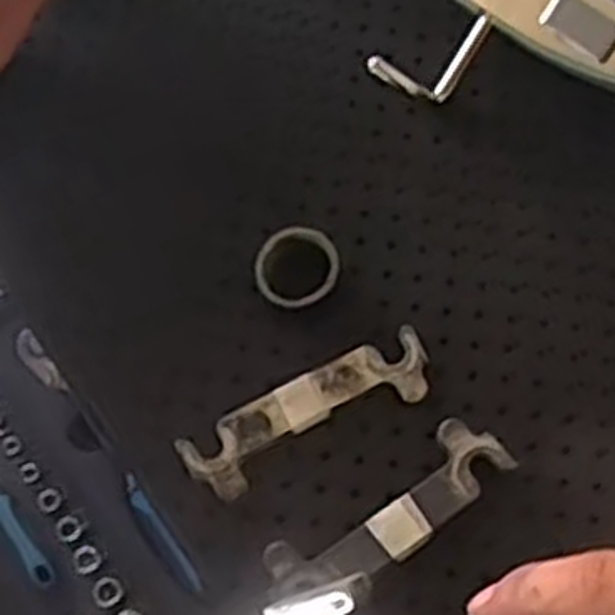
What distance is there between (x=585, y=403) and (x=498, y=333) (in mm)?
54

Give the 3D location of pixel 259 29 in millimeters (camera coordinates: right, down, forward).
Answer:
(-24, -147, 618)

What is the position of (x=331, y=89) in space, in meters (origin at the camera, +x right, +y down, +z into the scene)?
(0.014, -0.113, 0.596)

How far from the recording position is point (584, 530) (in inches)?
19.44

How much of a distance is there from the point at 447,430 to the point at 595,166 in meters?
0.166

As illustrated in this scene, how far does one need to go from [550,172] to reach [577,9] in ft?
0.265

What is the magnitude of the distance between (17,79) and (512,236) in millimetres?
270

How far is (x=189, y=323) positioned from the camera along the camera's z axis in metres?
0.555

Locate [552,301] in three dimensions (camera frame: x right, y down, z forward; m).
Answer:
(0.119, -0.003, 0.540)

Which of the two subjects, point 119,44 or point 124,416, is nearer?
point 124,416

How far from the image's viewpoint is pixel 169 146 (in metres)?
0.591

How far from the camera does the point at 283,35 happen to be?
2.016ft

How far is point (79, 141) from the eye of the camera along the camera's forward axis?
1.957 ft

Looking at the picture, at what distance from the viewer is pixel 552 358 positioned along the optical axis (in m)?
0.526

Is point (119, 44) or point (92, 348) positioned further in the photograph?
point (119, 44)

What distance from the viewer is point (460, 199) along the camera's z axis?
56.6 centimetres

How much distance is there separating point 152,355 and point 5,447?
0.126 metres

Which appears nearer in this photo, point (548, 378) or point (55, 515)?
point (548, 378)

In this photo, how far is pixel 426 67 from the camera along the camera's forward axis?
0.592 metres

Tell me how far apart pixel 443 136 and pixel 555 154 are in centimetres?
5.8

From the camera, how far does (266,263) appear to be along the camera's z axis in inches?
21.26
